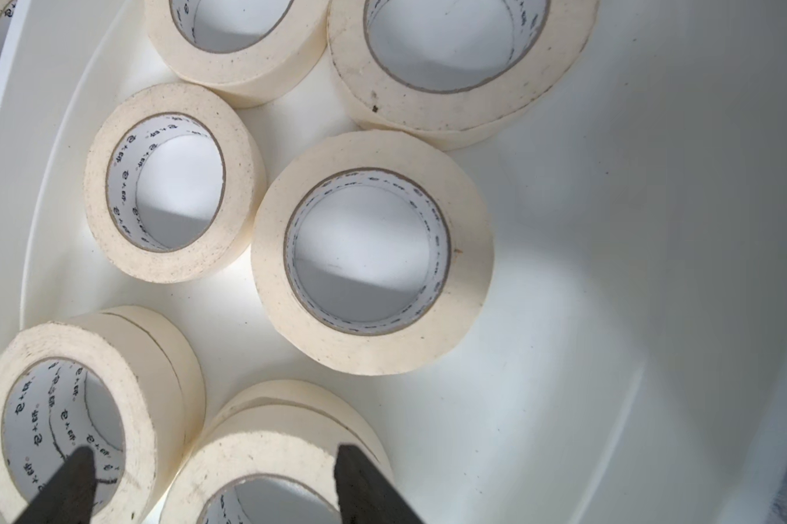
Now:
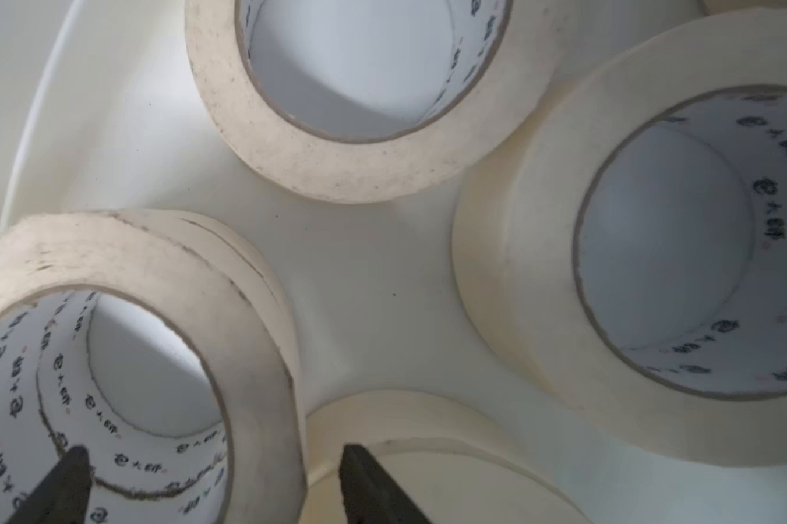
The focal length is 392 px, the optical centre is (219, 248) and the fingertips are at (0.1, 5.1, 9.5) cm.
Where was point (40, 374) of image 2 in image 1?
[51, 421]
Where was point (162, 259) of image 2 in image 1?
[76, 337]
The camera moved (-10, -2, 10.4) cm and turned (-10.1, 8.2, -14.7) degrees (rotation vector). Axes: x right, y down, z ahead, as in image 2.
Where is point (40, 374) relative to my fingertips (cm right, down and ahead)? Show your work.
Same point in image 1: (51, 421)
Lens distortion: small
With the camera's turn undone = (51, 421) rotated by (10.1, -8.2, 14.7) degrees = (-41, 299)
Disparity in x = -41 - 40 = -81 px
Pixels from centre = -41 - 219 = -260 px
Depth = (focal length · move right - pixels from centre · move ahead) / disparity = (392 · (-10) - (-260) · 10.4) / (-81) = (-3920 - (-2704)) / (-81) = -1216 / (-81) = 15.0 cm
Right of the camera ≈ -6.9 cm
Down from the camera ≈ 4.6 cm
Offset = (right, down, depth) - fingertips = (-6.9, 4.6, 15.0) - (0.1, 5.1, 9.5) = (-7.0, -0.5, 5.5) cm
Between the fingers? no
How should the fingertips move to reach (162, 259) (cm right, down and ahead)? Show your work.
Same point in image 1: (76, 337)
Lens distortion: small
With the camera's turn undone = (76, 337) rotated by (10.1, -8.2, 14.7) degrees = (2, 222)
Disparity in x = 2 - 162 = -160 px
Pixels from centre = 2 - 219 = -217 px
Depth = (focal length · move right - pixels from centre · move ahead) / disparity = (392 · (-10) - (-217) · 10.4) / (-160) = (-3920 - (-2256.8)) / (-160) = -1663.2 / (-160) = 10.4 cm
Right of the camera = (x - centre x) · depth / focal length = (162 - 219) · 10.4 / 392 = -1.5 cm
Down from the camera = (y - centre y) · depth / focal length = (259 - 248) · 10.4 / 392 = 0.3 cm
Offset = (right, down, depth) - fingertips = (-1.5, 0.3, 10.4) - (0.1, 5.1, 9.5) = (-1.6, -4.8, 0.9) cm
Between the fingers? no
